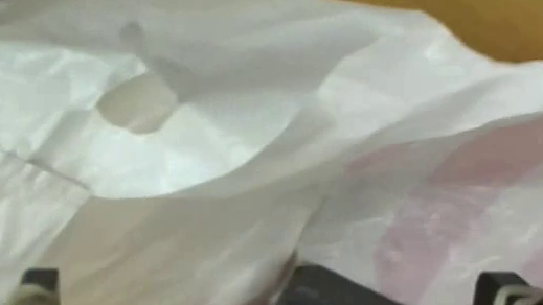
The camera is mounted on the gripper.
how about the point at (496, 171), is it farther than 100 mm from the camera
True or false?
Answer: True
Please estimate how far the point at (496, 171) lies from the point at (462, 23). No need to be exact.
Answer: Approximately 6 cm
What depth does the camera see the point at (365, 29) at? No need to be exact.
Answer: Approximately 19 cm
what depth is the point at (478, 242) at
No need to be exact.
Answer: Approximately 29 cm
